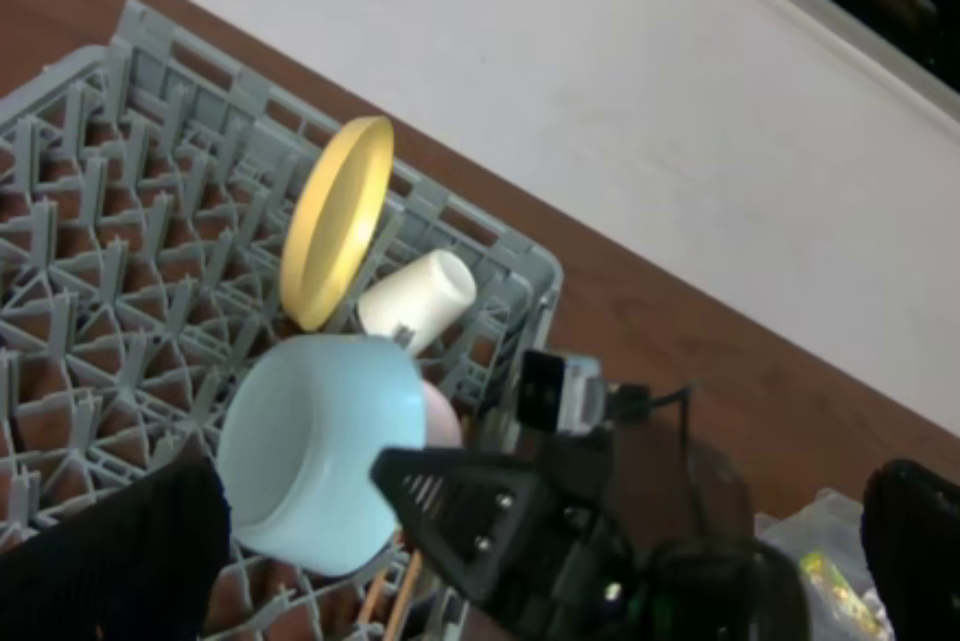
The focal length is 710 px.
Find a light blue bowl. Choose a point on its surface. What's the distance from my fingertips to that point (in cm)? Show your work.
Where the fingertips would meet: pixel (531, 499), depth ≈ 9.5 cm
Light blue bowl: pixel (326, 403), depth ≈ 32.0 cm
Forward = object depth - fingertip depth = 32.0 - 9.5 = 22.5 cm
Right of the fingertips ≈ -9.5 cm
Down from the fingertips ≈ 3.6 cm
Total distance = sqrt(forward^2 + right^2 + down^2) = sqrt(22.5^2 + (-9.5)^2 + 3.6^2) = 24.7 cm
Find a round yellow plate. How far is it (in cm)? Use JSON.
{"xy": [346, 184], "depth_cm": 55.7}
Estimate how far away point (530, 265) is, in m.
0.704
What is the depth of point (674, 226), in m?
0.901
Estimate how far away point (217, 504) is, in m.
0.095
